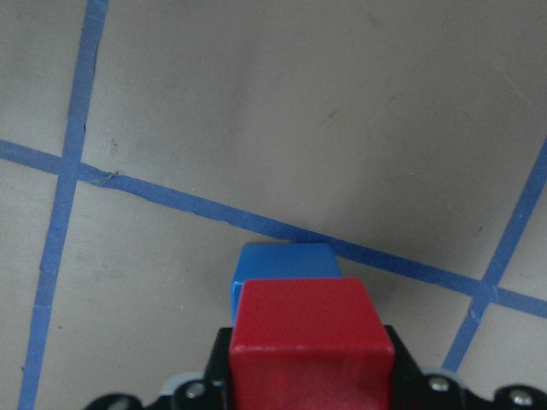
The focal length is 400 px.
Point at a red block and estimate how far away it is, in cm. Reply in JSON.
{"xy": [312, 348], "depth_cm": 12.0}
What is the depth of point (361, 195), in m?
0.208
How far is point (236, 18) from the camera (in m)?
0.188
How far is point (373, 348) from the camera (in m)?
0.120
